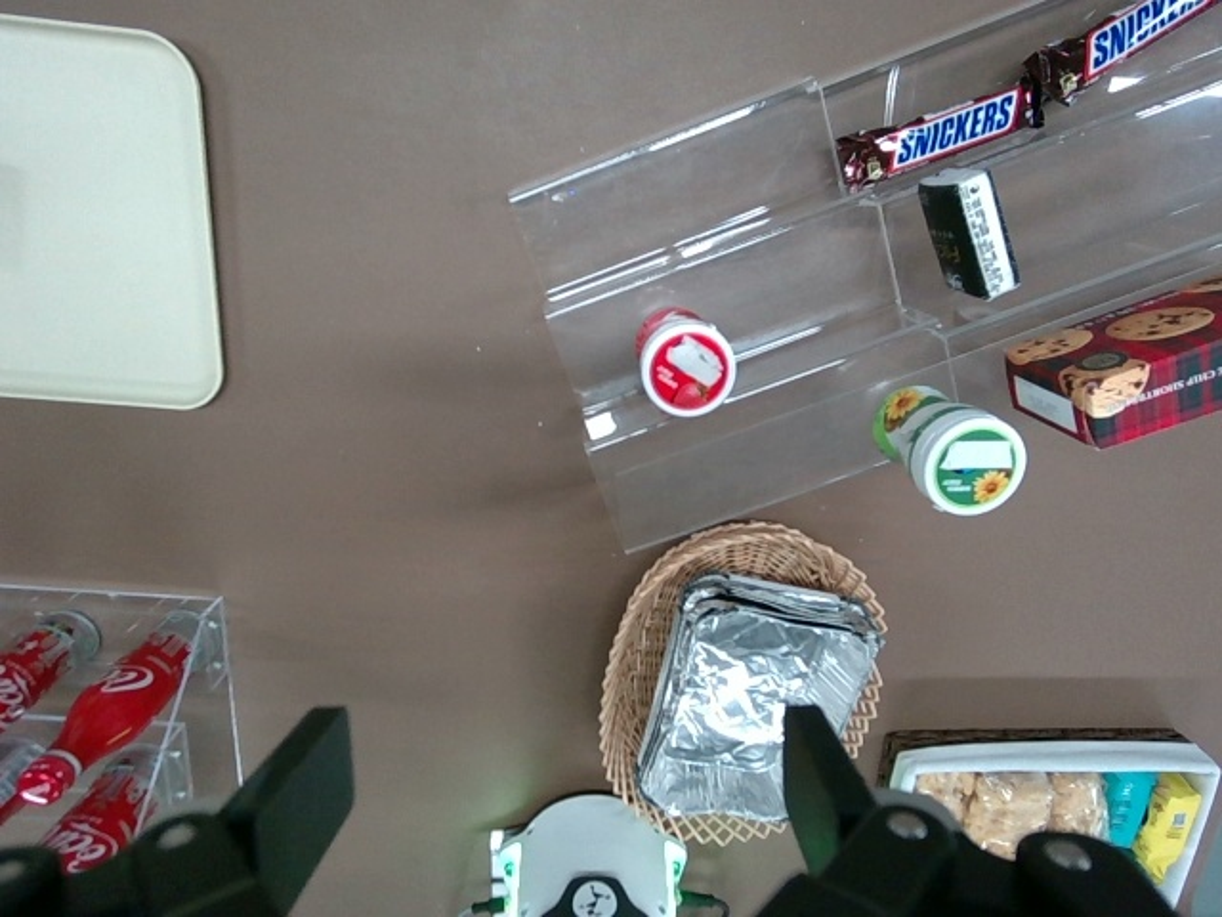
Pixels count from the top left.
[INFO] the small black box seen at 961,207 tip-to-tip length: 0.075 m.
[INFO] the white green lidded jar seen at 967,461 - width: 0.047 m.
